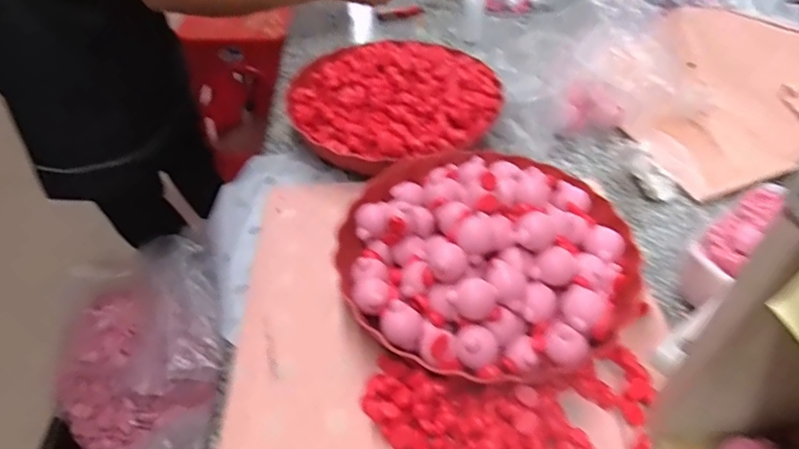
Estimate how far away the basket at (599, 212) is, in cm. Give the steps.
Endpoints: (334, 266), (641, 266)
Physical size ≈ 25.2 cm
Size in the image = 641 - 334 = 307 px
Focal length ≈ 550 px
Depth = focal length × physical size / size in the image = 550 × 25.2 / 307 = 45.1 cm
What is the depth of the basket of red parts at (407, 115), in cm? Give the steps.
Endpoints: (296, 132), (495, 73)
Physical size ≈ 23.1 cm
Size in the image = √((495 - 296)² + (132 - 73)²) = 208 px
Depth = focal length × physical size / size in the image = 550 × 23.1 / 208 = 61.1 cm
